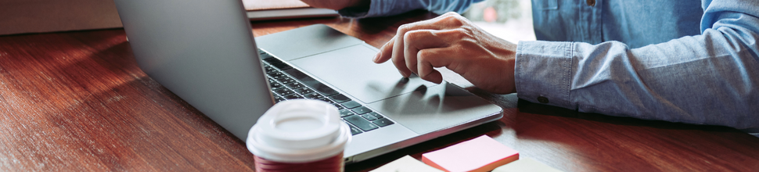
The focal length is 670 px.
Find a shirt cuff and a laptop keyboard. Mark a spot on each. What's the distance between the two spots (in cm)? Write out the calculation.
Shirt cuff: at (544, 72), depth ≈ 82.4 cm
Laptop keyboard: at (318, 91), depth ≈ 81.9 cm
Offset in the image plane ≈ 28.1 cm
Depth offset = 82.4 - 81.9 = 0.5 cm
Distance = √(offset in the image plane² + depth offset²) = √(28.1² + 0.5²) = 28.1 cm
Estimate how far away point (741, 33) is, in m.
0.781
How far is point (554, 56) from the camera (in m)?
0.823
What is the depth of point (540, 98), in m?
0.822
